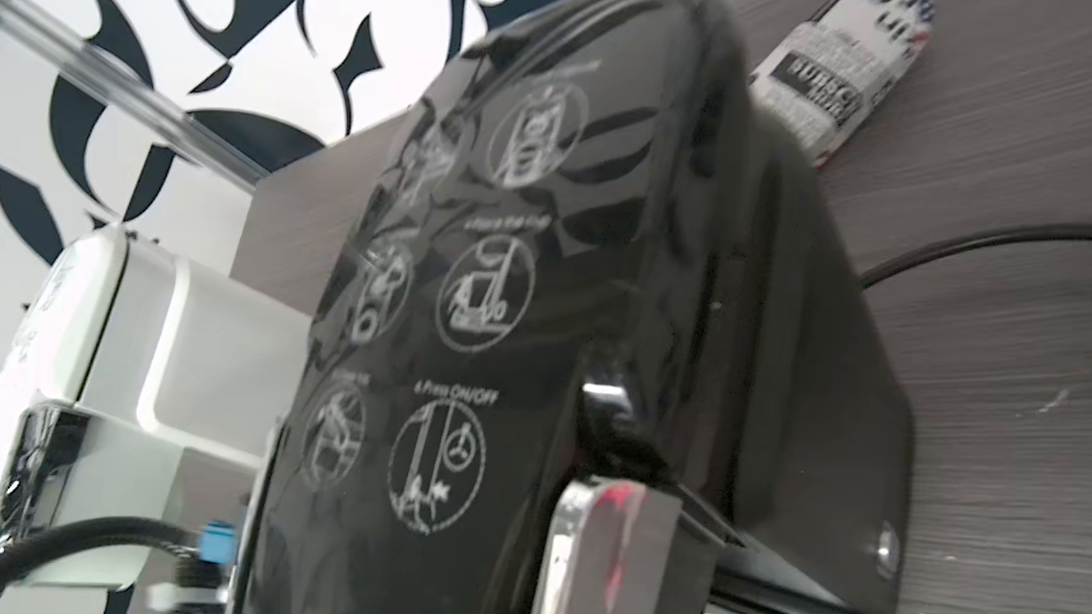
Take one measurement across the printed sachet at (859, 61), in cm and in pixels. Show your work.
Actual size ≈ 5.2 cm
Edge pixels: (816, 16), (889, 92)
Apparent size = √((889 - 816)² + (92 - 16)²) = 105 px
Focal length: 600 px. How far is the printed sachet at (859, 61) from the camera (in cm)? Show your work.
Depth = focal length · actual size / apparent size = 600 · 5.2 / 105 = 29.7 cm
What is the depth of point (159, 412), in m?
0.329
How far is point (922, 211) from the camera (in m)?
0.282
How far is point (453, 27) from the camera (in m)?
0.573
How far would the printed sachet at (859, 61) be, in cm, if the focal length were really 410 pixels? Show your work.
Depth = focal length · actual size / apparent size = 410 · 5.2 / 105 = 20.3 cm
